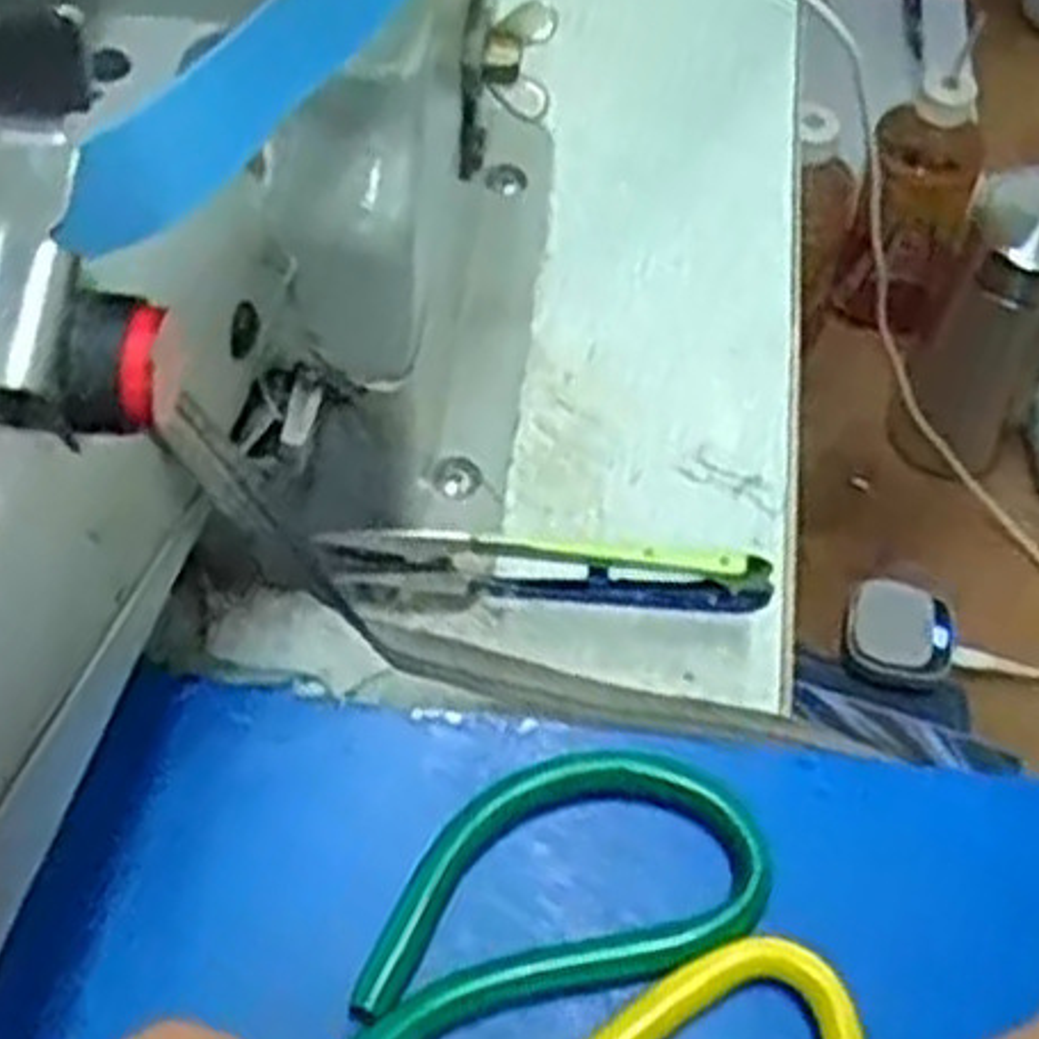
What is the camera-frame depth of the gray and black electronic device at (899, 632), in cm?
85.4
